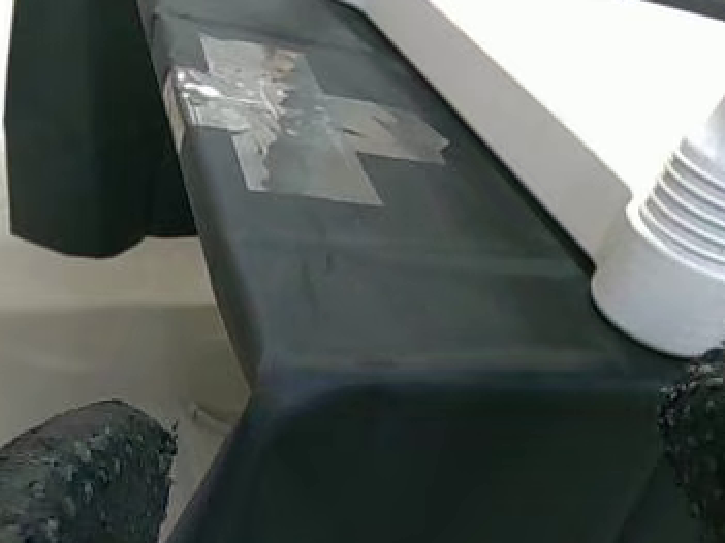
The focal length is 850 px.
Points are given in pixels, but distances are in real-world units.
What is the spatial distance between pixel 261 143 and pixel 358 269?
0.089 m

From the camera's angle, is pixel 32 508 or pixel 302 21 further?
pixel 302 21

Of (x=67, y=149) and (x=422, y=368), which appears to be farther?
(x=67, y=149)

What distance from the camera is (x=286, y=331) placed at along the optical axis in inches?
9.88

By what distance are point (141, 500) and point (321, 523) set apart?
0.186 meters

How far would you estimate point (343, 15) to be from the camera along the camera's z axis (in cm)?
55.5

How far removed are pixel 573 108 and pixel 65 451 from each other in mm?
359

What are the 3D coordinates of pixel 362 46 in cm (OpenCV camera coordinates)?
(0.0, -13.2, 51.2)

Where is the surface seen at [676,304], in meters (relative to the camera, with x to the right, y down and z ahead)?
(0.109, 0.012, 0.292)

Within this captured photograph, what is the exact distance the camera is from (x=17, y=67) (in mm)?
952

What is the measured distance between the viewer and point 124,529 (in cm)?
8.4

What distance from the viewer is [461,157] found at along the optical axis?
16.44 inches

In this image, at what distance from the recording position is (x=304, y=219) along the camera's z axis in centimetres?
31.4

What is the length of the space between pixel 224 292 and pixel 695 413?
20.0cm

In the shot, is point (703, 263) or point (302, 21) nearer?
point (703, 263)

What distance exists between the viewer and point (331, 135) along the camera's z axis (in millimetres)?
390

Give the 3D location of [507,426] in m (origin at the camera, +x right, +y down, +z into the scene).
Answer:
(0.046, 0.050, 0.268)

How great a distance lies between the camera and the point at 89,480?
0.256 feet

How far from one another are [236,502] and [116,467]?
0.175 meters

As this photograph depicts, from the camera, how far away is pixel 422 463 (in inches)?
10.50

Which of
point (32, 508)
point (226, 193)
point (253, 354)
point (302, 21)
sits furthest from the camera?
point (302, 21)

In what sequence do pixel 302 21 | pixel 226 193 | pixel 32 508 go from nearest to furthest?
pixel 32 508 → pixel 226 193 → pixel 302 21

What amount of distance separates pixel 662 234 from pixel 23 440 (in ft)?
0.822
